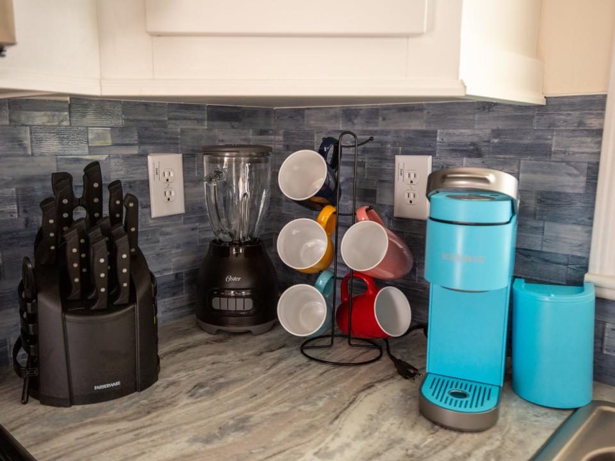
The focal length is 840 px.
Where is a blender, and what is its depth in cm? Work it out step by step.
Pixel: (237, 242)
Endpoints: (236, 331), (237, 144)
Size in pixels = sqrt((237 - 236)^2 + (331 - 144)^2) = 187 px
Physical size: about 29.6 cm
Distance from the camera = focal length * physical size / size in pixels = 840 * 29.6 / 187 = 133.0 cm
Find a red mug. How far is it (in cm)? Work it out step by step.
Pixel: (374, 310)
Endpoints: (341, 303), (411, 319)
Size in pixels = sqrt((411 - 341)^2 + (319 - 303)^2) = 72 px
Physical size: about 10.9 cm
Distance from the camera = focal length * physical size / size in pixels = 840 * 10.9 / 72 = 127.2 cm
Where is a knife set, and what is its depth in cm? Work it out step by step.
Pixel: (88, 300)
Endpoints: (84, 402), (93, 162)
Size in pixels = sqrt((93 - 84)^2 + (402 - 162)^2) = 240 px
Physical size: about 31.8 cm
Distance from the camera = focal length * physical size / size in pixels = 840 * 31.8 / 240 = 111.3 cm
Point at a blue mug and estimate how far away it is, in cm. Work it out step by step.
Pixel: (311, 176)
Endpoints: (295, 201), (334, 137)
Size in pixels = sqrt((334 - 295)^2 + (201 - 137)^2) = 75 px
Physical size: about 11.3 cm
Distance from the camera = focal length * physical size / size in pixels = 840 * 11.3 / 75 = 126.6 cm
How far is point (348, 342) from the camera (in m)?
1.31
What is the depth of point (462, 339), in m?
1.13
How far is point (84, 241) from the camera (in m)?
1.13
